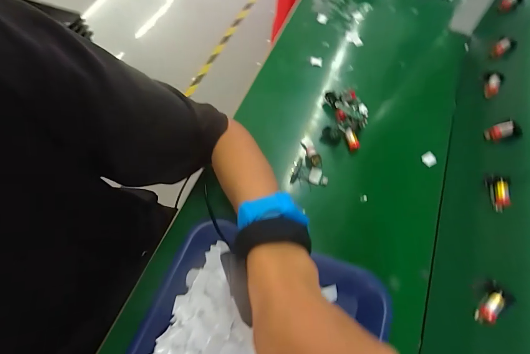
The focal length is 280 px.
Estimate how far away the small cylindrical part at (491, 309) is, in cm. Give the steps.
Edges: (501, 290), (482, 323)
True span ≈ 4.7 cm
Span in pixels = √((501 − 482)² + (323 − 290)²) = 38 px
Distance = focal length × true span / span in pixels = 280 × 4.7 / 38 = 34.6 cm
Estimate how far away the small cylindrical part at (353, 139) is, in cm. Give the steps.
Edges: (347, 128), (355, 151)
True span ≈ 3.7 cm
Span in pixels = √((355 − 347)² + (151 − 128)²) = 24 px
Distance = focal length × true span / span in pixels = 280 × 3.7 / 24 = 43.2 cm
